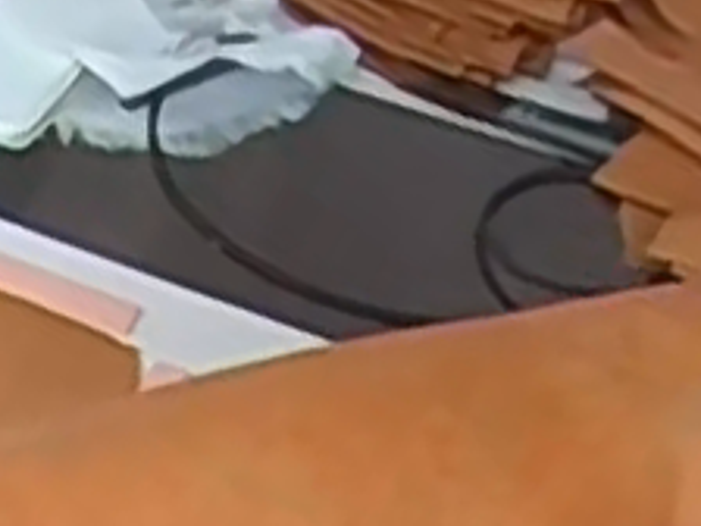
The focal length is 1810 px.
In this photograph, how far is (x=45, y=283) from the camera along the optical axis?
0.473 meters

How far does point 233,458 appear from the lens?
32.4cm

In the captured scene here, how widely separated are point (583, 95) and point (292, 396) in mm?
239

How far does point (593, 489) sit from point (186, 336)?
0.169 meters

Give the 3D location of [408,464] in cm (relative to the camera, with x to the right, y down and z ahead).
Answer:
(1.0, 3.5, 32.2)

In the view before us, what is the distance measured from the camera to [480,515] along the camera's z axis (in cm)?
31.7

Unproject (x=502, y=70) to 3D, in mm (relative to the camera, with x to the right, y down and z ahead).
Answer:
(47, -60, 575)

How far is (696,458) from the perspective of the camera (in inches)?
12.46

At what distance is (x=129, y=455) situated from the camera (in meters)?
0.327

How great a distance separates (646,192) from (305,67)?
10.3cm

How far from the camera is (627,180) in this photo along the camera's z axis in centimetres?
52.1

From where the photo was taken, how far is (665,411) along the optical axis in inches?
12.61

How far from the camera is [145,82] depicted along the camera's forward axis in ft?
1.717

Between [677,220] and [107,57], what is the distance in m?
0.164

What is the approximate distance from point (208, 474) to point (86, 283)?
16.3 centimetres

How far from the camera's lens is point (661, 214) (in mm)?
512

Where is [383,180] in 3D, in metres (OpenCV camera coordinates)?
(0.009, -0.025, 0.543)
